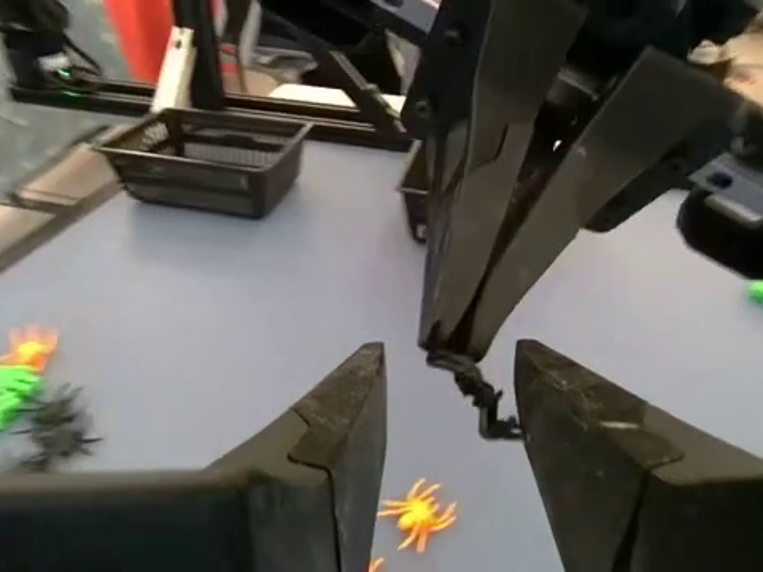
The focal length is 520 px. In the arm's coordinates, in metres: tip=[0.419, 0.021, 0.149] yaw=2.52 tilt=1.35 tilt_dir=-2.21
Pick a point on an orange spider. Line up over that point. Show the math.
Orange spider: pixel (420, 521)
Spot straight below the gripper: below the picture
Offset right in the picture ~ 0.009 m
Offset up in the picture ~ 0.056 m
Picture right, in the arm's axes = (cos(yaw), sin(yaw)) = (cos(2.52), sin(2.52)) = (-0.813, 0.582)
Picture up, in the arm's axes = (-sin(yaw), cos(yaw)) = (-0.582, -0.813)
Move = offset right * picture right + offset up * picture up = 0.009 * (-0.813, 0.582) + 0.056 * (-0.582, -0.813) = (-0.040, -0.040) m
Goal = tip + move = (0.419, 0.021) + (-0.040, -0.040) = (0.379, -0.019) m
Distance to move = sqrt((-0.040)**2 + (-0.040)**2) = 0.057 m
Lined up to begin with (within 0.02 m)? 0.057 >= 0.02, so no
